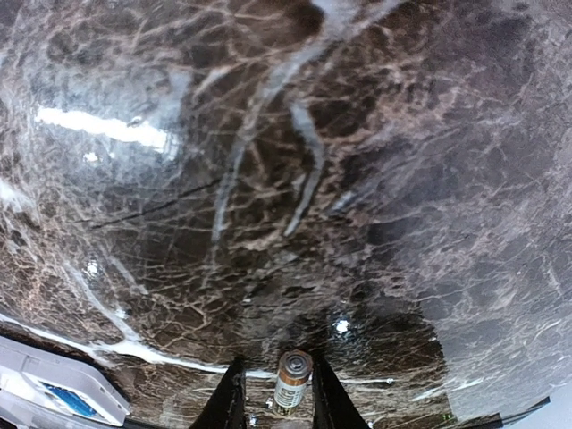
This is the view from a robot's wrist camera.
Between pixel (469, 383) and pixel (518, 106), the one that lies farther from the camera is pixel (469, 383).
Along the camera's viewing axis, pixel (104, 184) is 5.2 centimetres out.
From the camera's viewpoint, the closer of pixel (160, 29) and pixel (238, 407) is pixel (160, 29).
